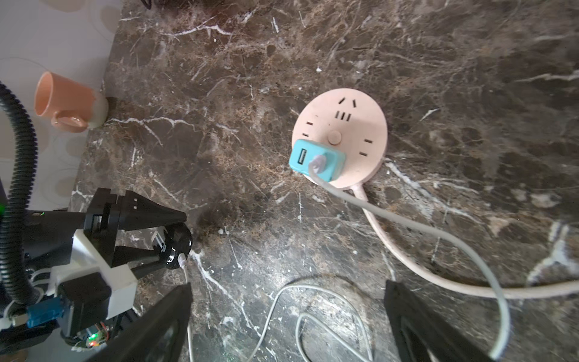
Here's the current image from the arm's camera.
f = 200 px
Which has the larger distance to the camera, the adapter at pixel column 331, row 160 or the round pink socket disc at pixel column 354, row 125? the round pink socket disc
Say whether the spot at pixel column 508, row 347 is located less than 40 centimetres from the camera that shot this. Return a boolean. true
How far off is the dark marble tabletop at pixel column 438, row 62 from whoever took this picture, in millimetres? 206 millimetres
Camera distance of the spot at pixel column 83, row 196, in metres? 0.497 metres
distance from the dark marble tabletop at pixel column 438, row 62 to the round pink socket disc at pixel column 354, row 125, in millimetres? 104 millimetres
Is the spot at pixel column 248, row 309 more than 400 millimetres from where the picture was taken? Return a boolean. false
